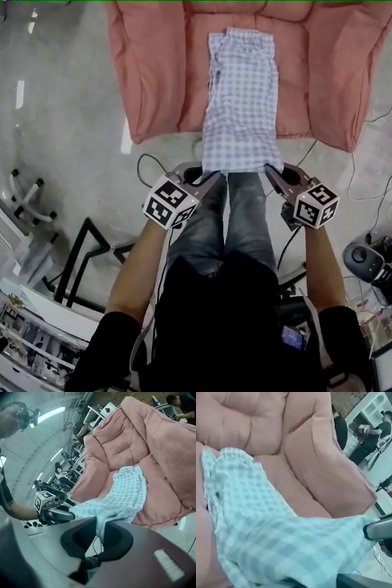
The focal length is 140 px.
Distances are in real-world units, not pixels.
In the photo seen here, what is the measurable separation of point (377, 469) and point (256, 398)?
11.159 ft

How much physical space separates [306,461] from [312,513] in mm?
181

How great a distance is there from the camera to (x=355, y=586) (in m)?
0.070

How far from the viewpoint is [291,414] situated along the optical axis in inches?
21.41

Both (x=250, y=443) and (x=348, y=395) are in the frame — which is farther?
(x=348, y=395)

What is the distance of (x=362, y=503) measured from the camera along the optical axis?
37.5 cm

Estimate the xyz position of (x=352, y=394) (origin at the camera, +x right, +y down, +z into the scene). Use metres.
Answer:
(1.120, -2.049, 2.487)

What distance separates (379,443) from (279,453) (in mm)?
2729

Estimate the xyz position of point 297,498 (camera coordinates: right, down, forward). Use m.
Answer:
(0.009, 0.026, 0.424)

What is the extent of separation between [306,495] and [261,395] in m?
0.406

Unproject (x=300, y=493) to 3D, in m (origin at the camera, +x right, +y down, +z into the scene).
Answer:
(0.019, 0.010, 0.444)

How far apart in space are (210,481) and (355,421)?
3219mm

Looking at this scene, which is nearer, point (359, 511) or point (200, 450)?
point (200, 450)

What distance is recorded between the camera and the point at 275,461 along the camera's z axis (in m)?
0.515

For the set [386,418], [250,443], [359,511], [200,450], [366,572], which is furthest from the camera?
[386,418]

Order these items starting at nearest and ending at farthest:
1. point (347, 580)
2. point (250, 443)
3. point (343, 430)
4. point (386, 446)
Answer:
point (347, 580)
point (250, 443)
point (343, 430)
point (386, 446)

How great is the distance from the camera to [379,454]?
2.692m

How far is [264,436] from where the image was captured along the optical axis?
510 mm

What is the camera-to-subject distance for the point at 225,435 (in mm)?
427

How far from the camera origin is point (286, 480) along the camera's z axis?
46.7cm

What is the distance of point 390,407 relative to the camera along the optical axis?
96.38 inches

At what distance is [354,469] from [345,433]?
157.5 centimetres

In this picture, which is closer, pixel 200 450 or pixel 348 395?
pixel 200 450
